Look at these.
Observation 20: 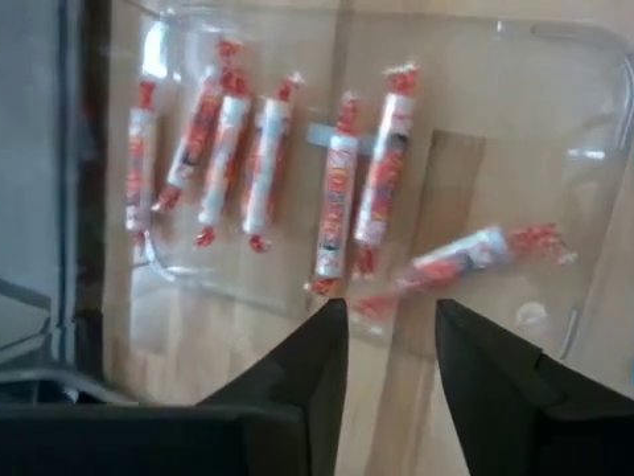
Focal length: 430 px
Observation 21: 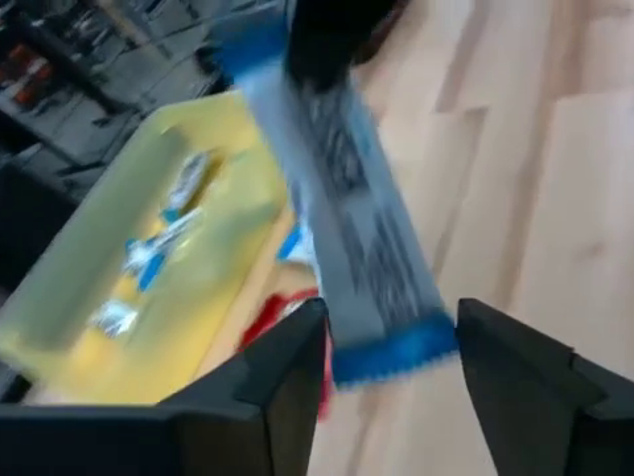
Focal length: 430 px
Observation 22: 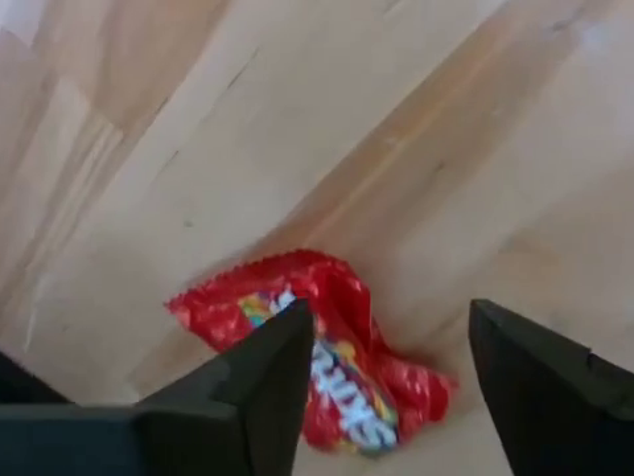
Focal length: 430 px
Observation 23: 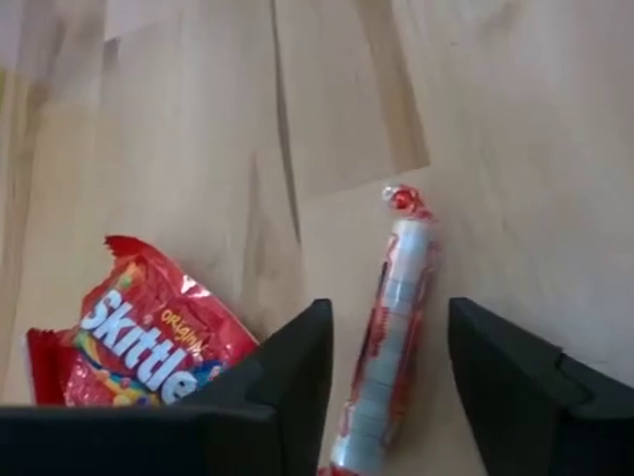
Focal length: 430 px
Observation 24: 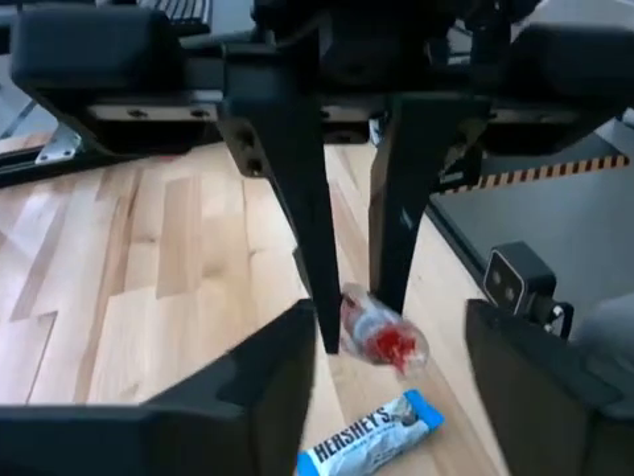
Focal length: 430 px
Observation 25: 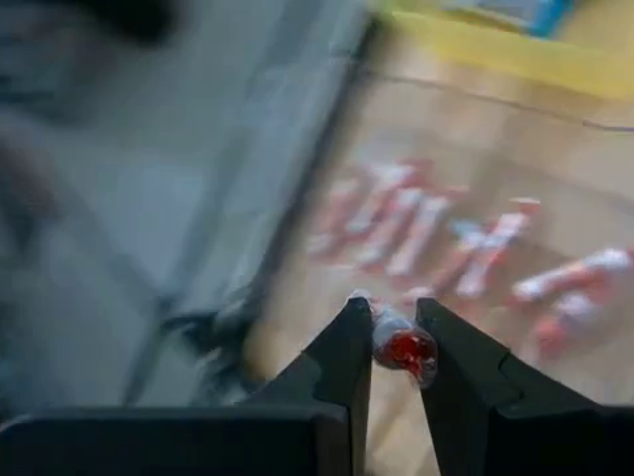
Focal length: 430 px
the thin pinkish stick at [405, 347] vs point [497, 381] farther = the thin pinkish stick at [405, 347]
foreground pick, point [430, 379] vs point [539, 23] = point [430, 379]
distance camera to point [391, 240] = 12.9 inches
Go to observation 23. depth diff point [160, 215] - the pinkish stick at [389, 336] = 2.1 inches
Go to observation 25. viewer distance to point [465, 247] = 11.5 inches
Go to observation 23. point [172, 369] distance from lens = 5.0 inches
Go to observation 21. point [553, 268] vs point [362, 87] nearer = point [553, 268]
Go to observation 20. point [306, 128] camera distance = 7.8 inches
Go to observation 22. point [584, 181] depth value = 4.0 inches
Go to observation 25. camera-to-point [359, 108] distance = 14.9 inches
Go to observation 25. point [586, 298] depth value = 9.7 inches
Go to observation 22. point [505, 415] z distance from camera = 3.2 inches
